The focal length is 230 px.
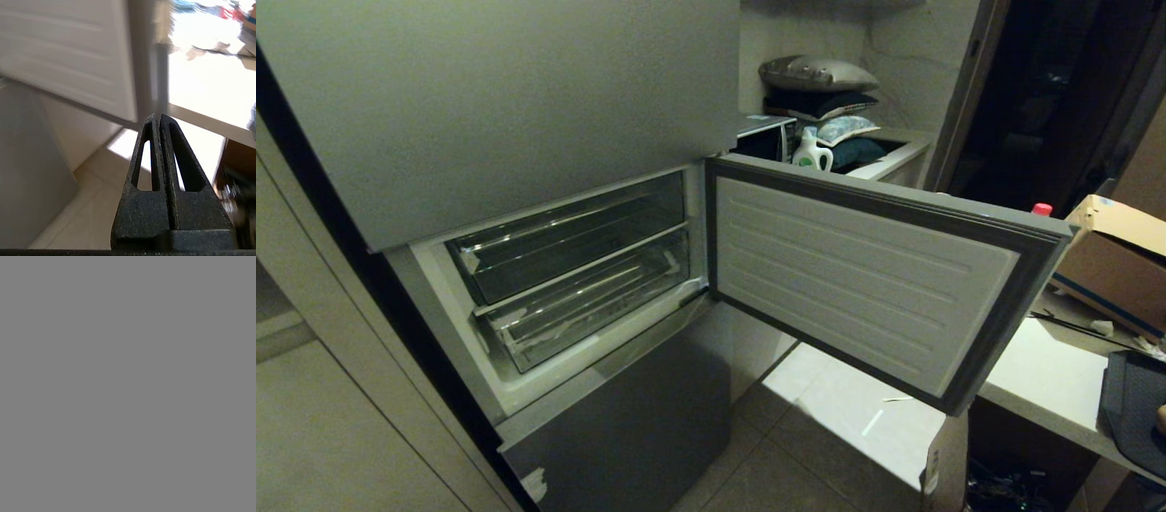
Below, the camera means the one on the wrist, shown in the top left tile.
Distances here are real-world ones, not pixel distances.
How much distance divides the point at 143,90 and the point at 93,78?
4.58 inches

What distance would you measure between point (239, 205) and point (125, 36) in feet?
3.296

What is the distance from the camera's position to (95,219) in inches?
47.62

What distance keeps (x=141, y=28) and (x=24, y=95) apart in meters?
0.622

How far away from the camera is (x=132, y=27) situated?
0.357 meters

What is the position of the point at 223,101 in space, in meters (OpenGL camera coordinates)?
(0.217, 0.061, -0.505)

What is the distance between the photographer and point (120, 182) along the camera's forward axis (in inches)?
53.23

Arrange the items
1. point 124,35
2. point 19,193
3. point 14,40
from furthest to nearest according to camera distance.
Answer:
point 19,193
point 14,40
point 124,35

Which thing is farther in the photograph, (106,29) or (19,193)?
(19,193)

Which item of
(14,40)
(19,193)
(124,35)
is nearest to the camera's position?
(124,35)

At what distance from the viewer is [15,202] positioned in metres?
0.952

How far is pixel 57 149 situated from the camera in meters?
1.050

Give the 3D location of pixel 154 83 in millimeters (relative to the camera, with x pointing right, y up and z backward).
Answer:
(51, 84, -429)

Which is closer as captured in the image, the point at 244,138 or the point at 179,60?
the point at 244,138

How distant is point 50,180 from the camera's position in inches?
42.22

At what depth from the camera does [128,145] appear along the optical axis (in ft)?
5.120

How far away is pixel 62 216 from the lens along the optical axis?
1.239 m

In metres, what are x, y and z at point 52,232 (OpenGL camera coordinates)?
(-0.386, -0.533, -1.184)

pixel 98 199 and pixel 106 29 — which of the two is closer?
pixel 106 29

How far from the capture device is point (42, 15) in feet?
1.424

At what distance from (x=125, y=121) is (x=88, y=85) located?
0.369 ft

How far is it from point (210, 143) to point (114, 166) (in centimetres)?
64.0

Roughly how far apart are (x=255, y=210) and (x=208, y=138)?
59.2 centimetres
